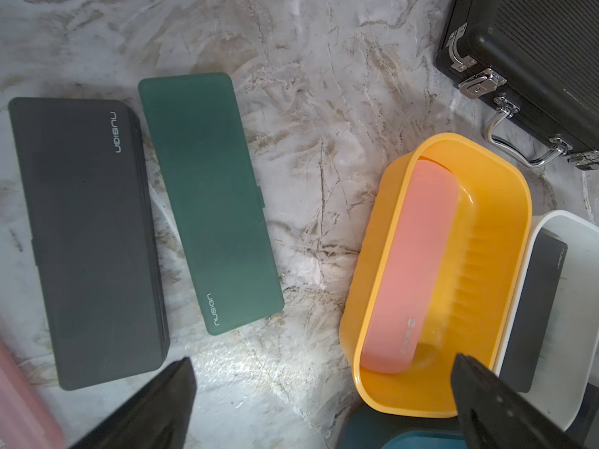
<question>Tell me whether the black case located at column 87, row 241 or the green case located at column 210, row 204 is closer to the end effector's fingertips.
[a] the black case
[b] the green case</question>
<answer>b</answer>
